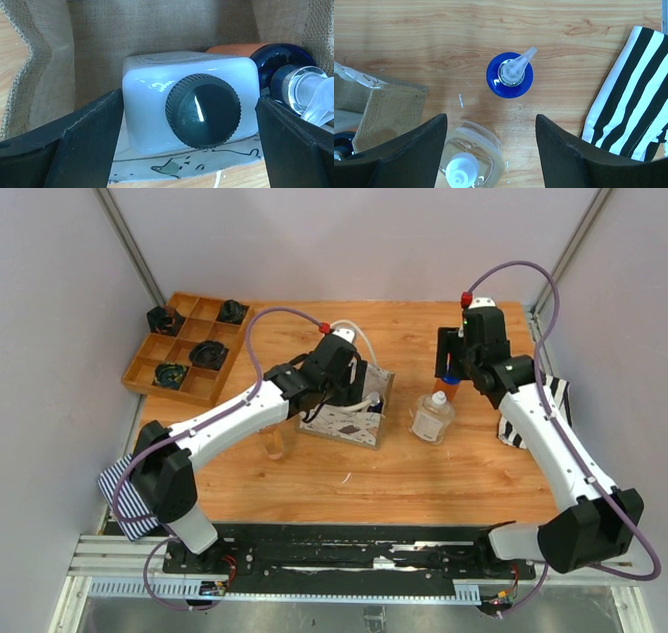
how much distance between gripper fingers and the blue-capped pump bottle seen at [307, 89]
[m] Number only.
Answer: 0.061
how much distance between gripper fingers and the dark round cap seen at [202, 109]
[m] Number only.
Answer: 0.019
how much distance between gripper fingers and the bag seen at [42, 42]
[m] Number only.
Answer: 0.104
